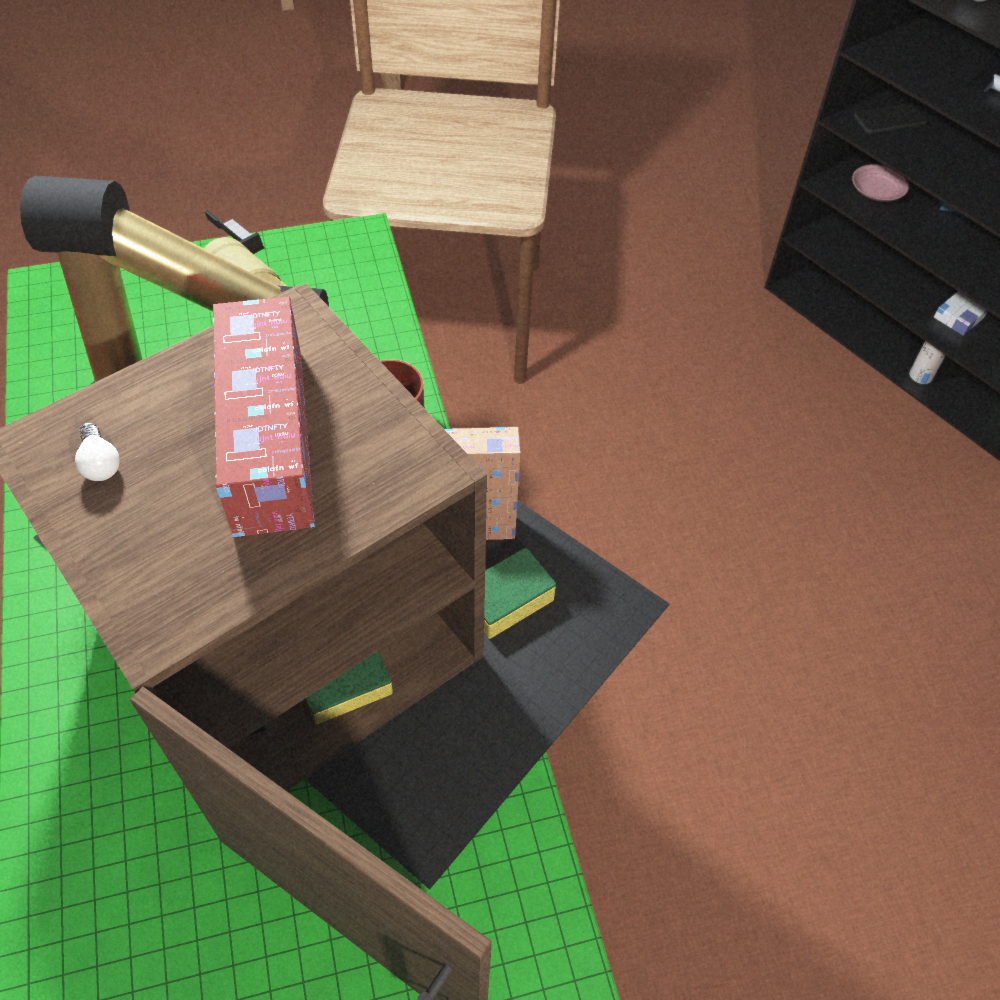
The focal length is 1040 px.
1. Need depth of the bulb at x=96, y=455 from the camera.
From the lens, the bulb at x=96, y=455 is about 0.89 metres away.
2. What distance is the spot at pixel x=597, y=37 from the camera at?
In camera coordinates, the spot at pixel x=597, y=37 has a depth of 3.21 metres.
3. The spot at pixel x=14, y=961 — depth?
As far as I can tell, the spot at pixel x=14, y=961 is 1.02 metres from the camera.
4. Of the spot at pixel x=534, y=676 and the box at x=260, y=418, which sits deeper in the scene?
Checking the spot at pixel x=534, y=676 against the box at x=260, y=418, the farther from the camera turns out to be the spot at pixel x=534, y=676.
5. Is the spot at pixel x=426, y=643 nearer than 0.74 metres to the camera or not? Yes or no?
no
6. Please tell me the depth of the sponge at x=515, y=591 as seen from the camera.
Measured from the camera, the sponge at x=515, y=591 is 1.23 metres away.
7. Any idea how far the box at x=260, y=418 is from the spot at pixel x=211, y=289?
Going straight from the box at x=260, y=418 to the spot at pixel x=211, y=289 covers 0.30 metres.
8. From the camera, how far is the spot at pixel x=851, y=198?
From the viewpoint of this photo, the spot at pixel x=851, y=198 is 2.29 metres away.
